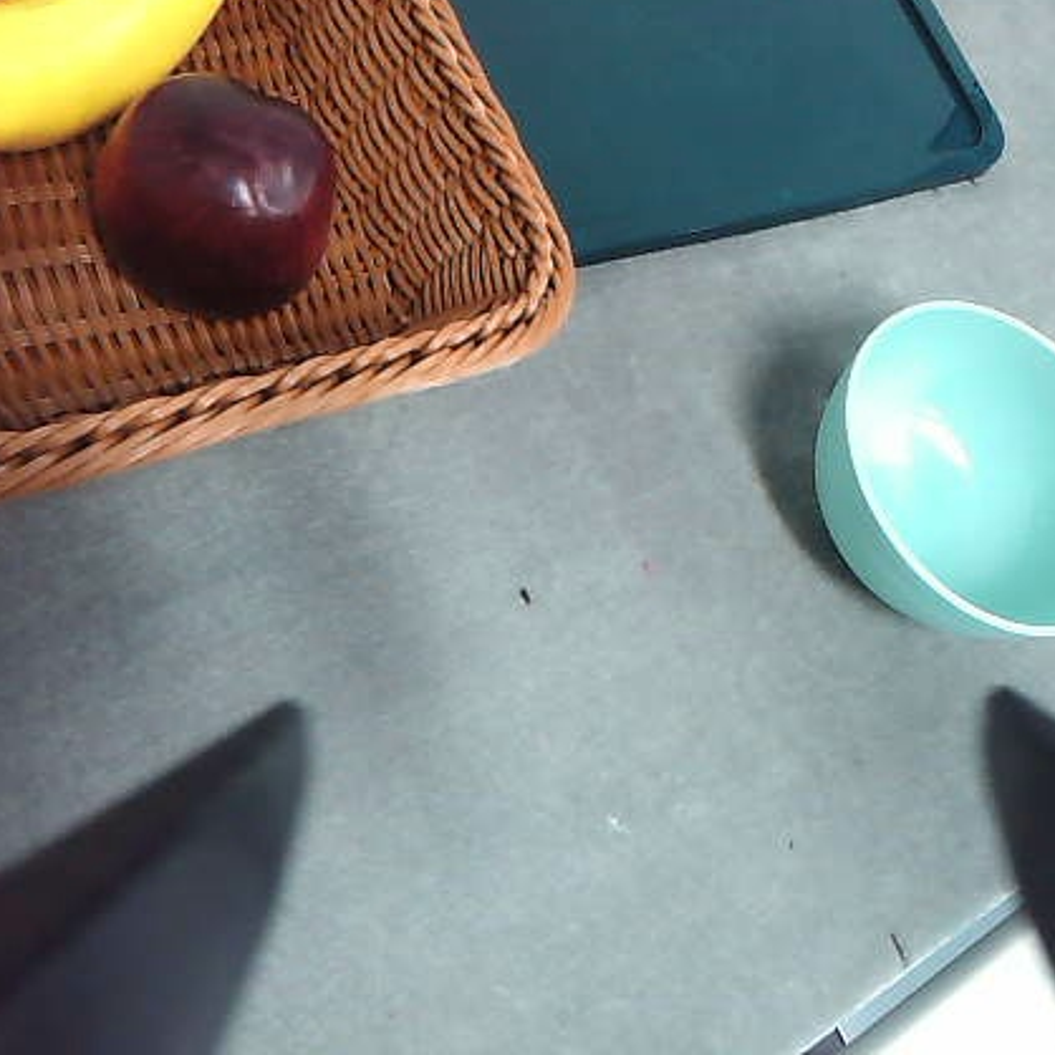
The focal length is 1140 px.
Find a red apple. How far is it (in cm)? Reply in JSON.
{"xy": [213, 177], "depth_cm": 28.9}
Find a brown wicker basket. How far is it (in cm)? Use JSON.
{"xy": [1, 367], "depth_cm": 30.7}
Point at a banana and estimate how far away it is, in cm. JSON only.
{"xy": [21, 69], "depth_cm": 29.8}
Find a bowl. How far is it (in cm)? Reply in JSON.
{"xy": [980, 500], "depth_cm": 43.7}
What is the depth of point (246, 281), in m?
0.304
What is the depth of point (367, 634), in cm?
32.8
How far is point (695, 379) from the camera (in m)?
0.413
